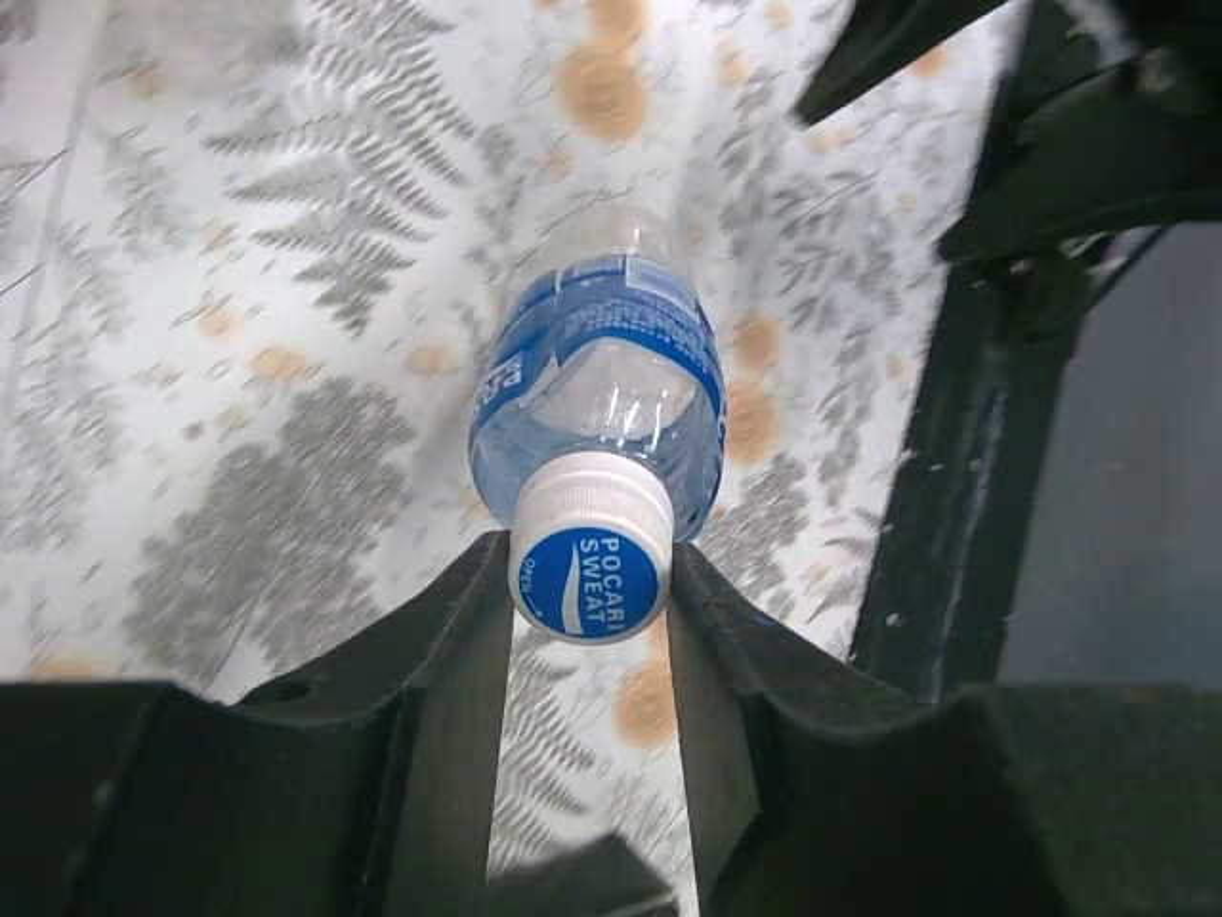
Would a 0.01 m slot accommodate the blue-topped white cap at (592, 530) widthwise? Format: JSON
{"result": false}
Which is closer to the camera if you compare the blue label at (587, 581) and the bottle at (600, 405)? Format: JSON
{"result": "blue label"}
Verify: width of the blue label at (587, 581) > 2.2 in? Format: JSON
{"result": false}
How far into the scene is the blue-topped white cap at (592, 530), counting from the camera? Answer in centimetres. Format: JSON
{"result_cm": 13}
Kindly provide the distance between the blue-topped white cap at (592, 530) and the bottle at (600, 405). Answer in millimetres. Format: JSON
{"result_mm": 34}
